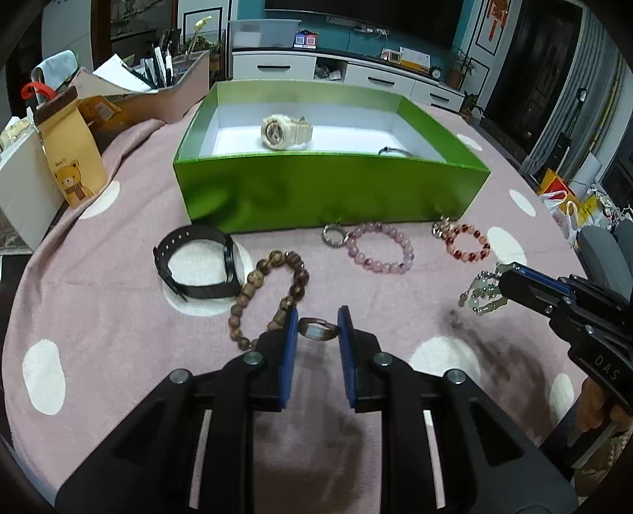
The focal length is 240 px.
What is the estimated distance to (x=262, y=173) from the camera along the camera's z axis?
0.149 m

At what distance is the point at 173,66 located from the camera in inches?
11.85

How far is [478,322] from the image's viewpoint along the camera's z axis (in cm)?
17.1

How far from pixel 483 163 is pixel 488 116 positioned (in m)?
3.027

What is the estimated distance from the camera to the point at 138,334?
128 mm

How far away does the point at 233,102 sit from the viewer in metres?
0.266

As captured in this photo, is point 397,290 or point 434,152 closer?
point 397,290

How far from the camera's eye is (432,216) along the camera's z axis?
0.748 ft

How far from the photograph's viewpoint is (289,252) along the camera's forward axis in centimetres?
18.2

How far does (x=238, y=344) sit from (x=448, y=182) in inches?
8.33

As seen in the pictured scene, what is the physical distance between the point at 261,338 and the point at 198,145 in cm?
18.0

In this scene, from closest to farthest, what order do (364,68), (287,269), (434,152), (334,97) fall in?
1. (287,269)
2. (434,152)
3. (334,97)
4. (364,68)

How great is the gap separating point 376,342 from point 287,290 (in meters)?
0.090

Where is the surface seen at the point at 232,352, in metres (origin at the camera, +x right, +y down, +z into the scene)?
(-0.052, 0.063, 0.136)

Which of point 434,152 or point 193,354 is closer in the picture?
point 193,354

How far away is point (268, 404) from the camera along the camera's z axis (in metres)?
0.065

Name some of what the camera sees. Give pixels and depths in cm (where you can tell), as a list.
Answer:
- pink dotted tablecloth (119, 356): 11.4 cm
- cream watch (285, 133): 24.6 cm
- green box (325, 194): 17.6 cm
- ring (317, 329)
- thin bangle (394, 150)
- black watch (198, 263): 17.0 cm

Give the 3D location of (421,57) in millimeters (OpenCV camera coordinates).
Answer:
(958, -1768, 1536)
